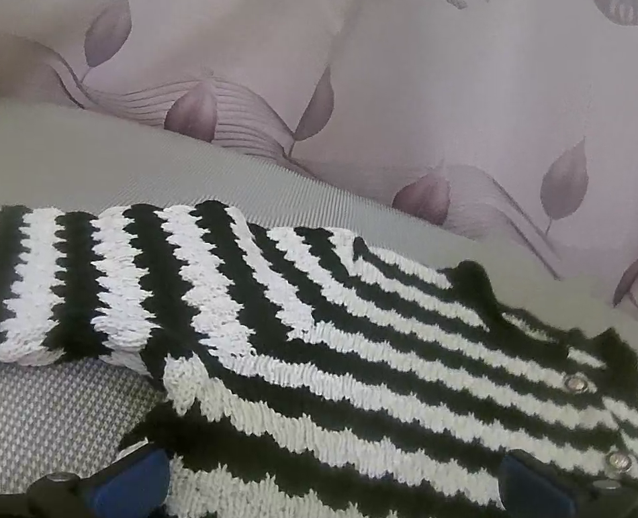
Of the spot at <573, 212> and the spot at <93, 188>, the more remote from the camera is the spot at <573, 212>.
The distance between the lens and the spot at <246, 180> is 0.438 m.
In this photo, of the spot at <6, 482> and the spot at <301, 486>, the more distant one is the spot at <301, 486>.
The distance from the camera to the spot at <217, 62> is 0.474 m.
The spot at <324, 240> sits 0.347 m from the camera.
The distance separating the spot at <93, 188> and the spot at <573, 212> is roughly 0.471 m.
